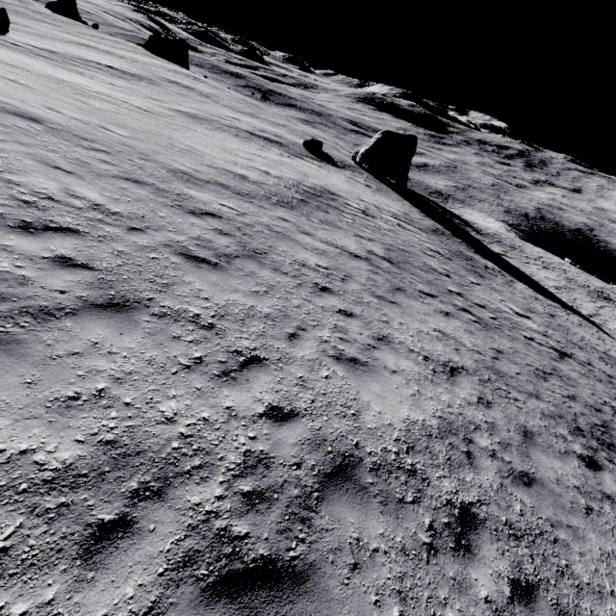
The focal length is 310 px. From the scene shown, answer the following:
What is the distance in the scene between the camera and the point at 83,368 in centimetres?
372

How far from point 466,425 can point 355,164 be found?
42.7 metres

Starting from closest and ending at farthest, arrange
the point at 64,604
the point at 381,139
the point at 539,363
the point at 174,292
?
the point at 64,604, the point at 174,292, the point at 539,363, the point at 381,139

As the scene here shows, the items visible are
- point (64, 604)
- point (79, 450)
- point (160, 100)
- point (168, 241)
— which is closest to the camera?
point (64, 604)

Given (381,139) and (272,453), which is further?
(381,139)

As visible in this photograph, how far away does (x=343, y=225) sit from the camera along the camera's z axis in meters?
15.4

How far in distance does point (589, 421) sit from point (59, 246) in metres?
14.9

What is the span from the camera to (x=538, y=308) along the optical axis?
21688mm

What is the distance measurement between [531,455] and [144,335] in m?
8.39

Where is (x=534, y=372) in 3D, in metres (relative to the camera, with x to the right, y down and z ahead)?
(8.26, 2.33, 11.23)

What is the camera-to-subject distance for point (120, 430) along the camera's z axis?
132 inches

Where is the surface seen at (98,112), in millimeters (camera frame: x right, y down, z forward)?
(-9972, -9330, 14672)

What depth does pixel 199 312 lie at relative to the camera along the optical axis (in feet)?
18.2

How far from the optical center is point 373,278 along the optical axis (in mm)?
11242

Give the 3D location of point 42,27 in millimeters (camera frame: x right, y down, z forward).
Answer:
(-49961, -52863, 58031)

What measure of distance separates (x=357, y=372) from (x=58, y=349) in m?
4.91

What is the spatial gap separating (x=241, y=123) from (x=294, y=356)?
35179 millimetres

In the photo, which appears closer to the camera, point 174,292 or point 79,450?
point 79,450

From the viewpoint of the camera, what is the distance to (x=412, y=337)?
8.89 metres

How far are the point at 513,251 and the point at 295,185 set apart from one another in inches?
1228

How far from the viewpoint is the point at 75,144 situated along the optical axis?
9133mm

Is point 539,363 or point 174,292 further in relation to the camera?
point 539,363

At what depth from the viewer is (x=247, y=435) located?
13.4ft
